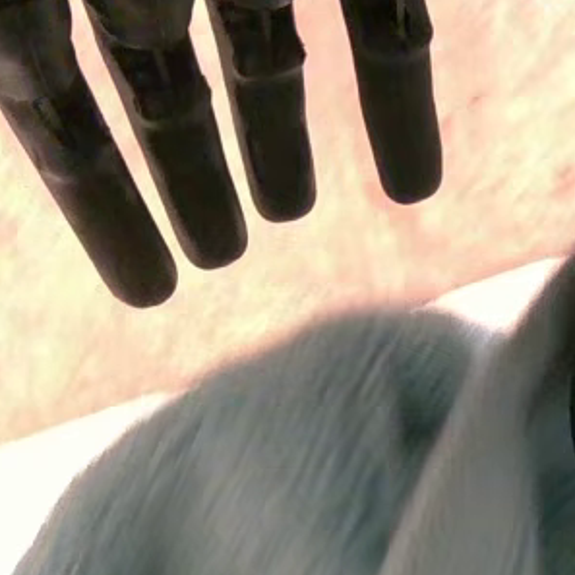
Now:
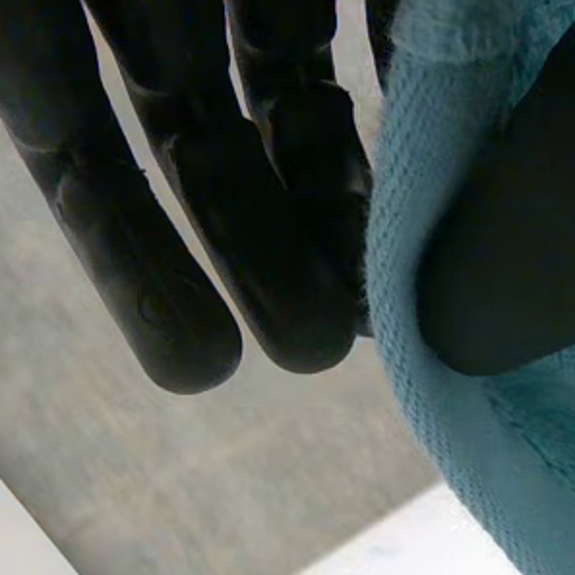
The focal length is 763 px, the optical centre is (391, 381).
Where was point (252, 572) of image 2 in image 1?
out of view
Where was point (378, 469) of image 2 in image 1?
[30, 391]
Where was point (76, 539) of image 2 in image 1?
out of view
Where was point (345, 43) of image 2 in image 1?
out of view
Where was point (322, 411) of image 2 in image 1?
out of view
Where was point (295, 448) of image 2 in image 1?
out of view
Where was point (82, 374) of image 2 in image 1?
out of view
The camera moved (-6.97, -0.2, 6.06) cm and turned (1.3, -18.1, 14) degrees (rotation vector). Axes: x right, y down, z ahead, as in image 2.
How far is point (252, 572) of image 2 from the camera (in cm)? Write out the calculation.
Match in image 1: out of view, so can't triangulate
Depth ≈ 64.2 cm
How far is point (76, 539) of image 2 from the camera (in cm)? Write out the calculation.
Match in image 1: out of view, so can't triangulate
Depth ≈ 62.2 cm
